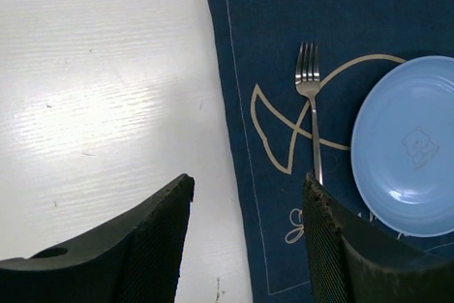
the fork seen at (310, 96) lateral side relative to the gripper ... right
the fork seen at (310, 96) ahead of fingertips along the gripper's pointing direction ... 0.206 meters
